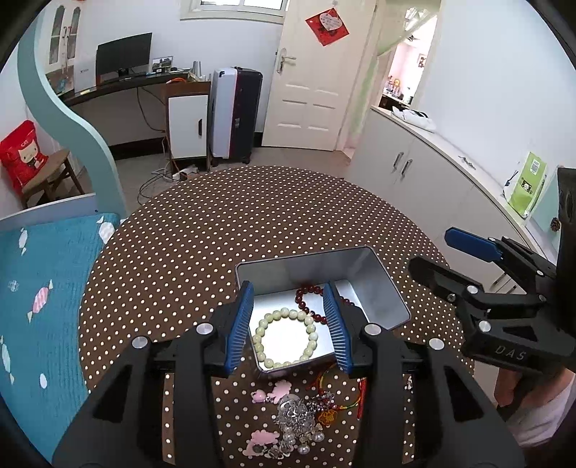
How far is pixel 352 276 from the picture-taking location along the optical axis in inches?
10.24

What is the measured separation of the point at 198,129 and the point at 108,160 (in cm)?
95.4

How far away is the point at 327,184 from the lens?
16.89 inches

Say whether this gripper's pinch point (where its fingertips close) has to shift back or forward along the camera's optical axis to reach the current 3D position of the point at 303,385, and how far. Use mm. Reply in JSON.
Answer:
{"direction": "forward", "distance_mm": 44}

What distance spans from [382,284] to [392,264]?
117 mm

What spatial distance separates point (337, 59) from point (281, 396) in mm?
2327

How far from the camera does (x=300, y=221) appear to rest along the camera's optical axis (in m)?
0.338

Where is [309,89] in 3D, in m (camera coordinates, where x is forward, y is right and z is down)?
(1.775, 0.195, -1.345)

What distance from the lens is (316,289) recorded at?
25.0 cm

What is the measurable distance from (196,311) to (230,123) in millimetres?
1590

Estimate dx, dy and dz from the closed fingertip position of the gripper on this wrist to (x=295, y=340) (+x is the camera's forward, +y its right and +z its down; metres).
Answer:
(0.075, 0.007, 0.075)

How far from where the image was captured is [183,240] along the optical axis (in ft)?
0.883

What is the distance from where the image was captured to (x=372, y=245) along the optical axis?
1.089 ft

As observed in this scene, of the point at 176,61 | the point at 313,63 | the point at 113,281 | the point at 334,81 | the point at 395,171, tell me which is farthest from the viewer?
the point at 334,81

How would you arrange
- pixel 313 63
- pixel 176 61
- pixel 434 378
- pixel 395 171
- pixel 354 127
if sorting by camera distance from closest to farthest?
pixel 434 378, pixel 395 171, pixel 176 61, pixel 313 63, pixel 354 127

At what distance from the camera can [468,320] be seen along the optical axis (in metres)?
0.080

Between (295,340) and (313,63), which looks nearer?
(295,340)

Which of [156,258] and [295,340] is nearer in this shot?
[295,340]

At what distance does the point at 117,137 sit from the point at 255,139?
143.2 cm

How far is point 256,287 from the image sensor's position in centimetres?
22.1

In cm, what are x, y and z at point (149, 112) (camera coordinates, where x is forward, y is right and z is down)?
(149.3, -126.2, -108.8)

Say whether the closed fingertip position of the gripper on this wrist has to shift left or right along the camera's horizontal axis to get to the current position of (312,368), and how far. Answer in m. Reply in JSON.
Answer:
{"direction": "right", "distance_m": 0.024}

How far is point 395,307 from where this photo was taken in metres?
0.190

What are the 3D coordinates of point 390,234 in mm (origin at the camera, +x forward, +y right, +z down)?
(359, 178, 4)

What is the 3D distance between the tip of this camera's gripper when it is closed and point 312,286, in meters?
0.130

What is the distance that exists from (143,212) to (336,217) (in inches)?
12.35

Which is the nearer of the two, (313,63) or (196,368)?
(196,368)
